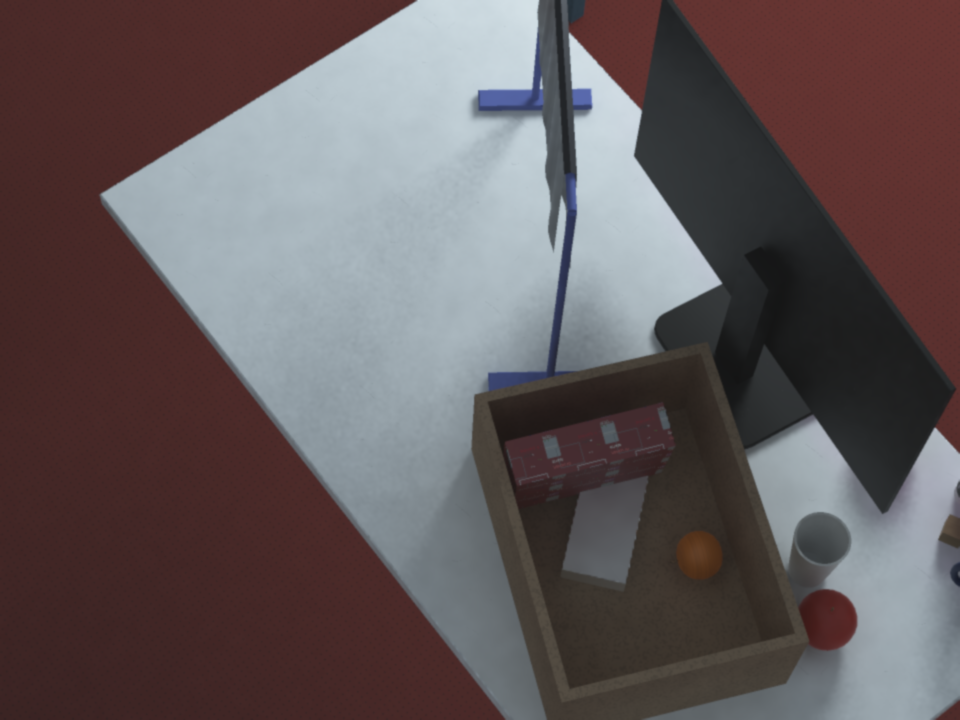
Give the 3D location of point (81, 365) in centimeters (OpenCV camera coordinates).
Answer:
(-68.7, 0.9, 356.4)

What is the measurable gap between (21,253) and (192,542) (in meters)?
0.634

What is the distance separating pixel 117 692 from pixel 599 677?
1.062 m

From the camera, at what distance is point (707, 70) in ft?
7.939

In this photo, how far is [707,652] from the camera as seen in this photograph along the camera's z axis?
2576 millimetres

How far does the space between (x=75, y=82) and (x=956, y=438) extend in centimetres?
171.1

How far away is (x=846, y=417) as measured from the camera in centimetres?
251.7

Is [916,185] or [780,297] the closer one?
[780,297]

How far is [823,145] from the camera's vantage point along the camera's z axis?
3796mm

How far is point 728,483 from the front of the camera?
8.446ft

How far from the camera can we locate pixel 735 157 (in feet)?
8.076

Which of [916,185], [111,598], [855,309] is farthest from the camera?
[916,185]

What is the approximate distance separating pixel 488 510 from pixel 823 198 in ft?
4.415

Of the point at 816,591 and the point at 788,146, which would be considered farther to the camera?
the point at 788,146

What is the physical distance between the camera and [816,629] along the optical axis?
8.309 feet

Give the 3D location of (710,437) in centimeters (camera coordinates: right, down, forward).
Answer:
(29.1, 9.8, 261.5)

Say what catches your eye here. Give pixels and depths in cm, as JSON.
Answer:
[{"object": "cup", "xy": [817, 548], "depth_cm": 262.1}]

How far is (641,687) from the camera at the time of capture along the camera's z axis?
7.882ft
